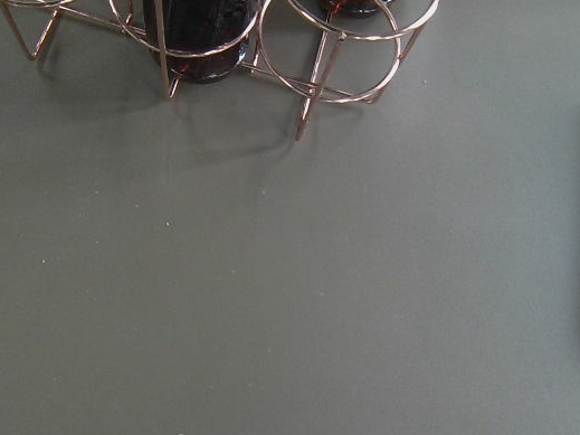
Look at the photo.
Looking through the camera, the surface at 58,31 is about 0.346 m away.
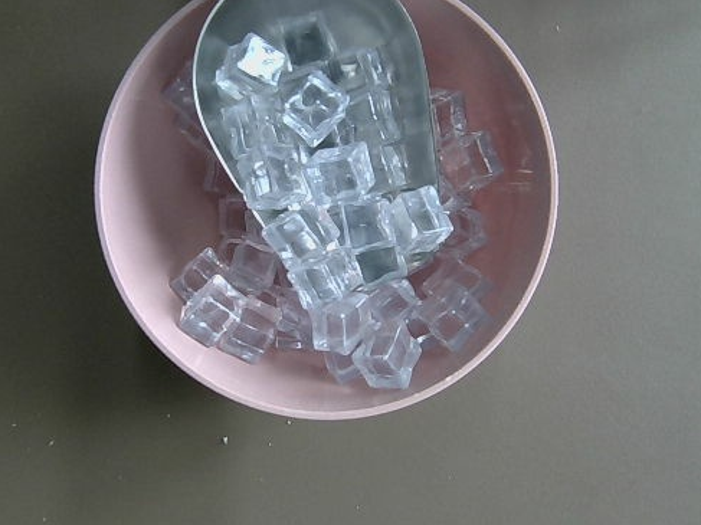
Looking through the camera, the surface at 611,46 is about 0.394 m away.
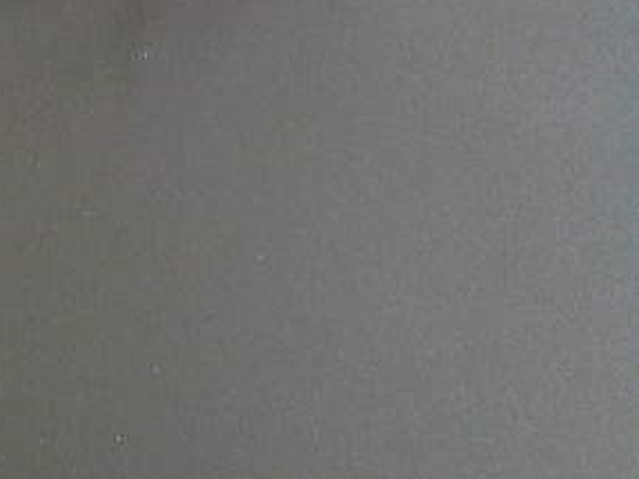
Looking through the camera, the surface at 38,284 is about 0.312 m away.
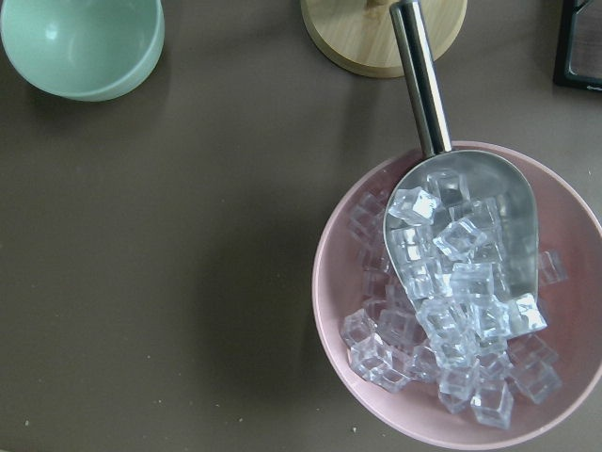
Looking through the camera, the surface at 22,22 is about 0.370 m away.
